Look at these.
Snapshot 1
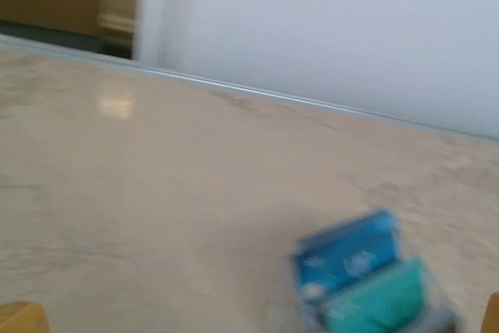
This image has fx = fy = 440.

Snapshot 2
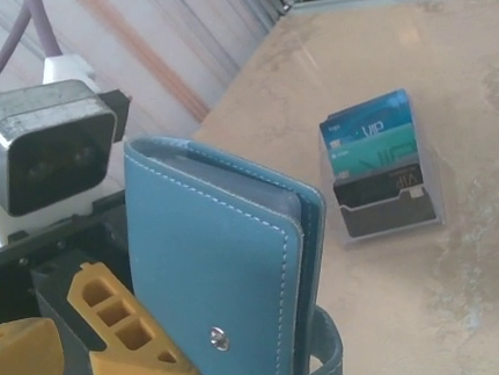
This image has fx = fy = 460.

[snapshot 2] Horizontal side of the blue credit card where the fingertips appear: left
